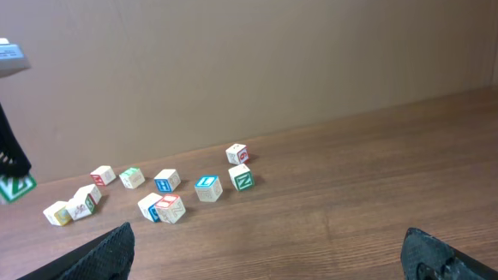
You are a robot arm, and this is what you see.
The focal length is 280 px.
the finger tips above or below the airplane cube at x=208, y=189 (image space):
below
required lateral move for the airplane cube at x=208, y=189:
left
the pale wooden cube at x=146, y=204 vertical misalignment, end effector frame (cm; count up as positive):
-19.8
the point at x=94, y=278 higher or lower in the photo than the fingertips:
lower
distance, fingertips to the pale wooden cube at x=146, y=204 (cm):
38.8
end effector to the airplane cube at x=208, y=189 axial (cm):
29.1
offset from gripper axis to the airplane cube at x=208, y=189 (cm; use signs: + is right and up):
(-9.5, -18.2)
